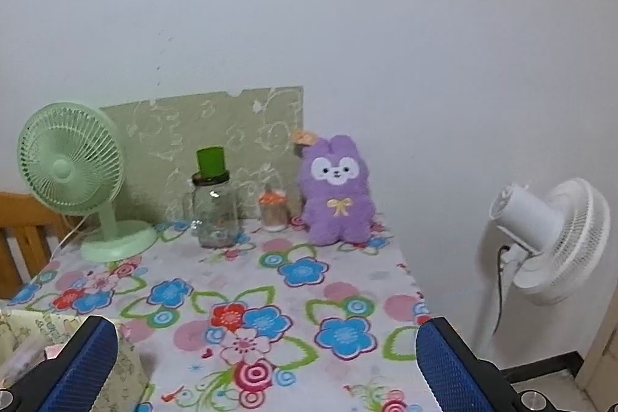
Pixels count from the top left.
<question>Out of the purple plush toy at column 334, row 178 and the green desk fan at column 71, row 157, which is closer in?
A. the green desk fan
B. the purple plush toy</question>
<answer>A</answer>
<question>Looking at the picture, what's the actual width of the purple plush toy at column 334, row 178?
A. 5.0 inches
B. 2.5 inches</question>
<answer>A</answer>
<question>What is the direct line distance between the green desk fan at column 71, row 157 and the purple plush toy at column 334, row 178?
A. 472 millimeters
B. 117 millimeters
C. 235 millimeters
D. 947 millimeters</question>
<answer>A</answer>
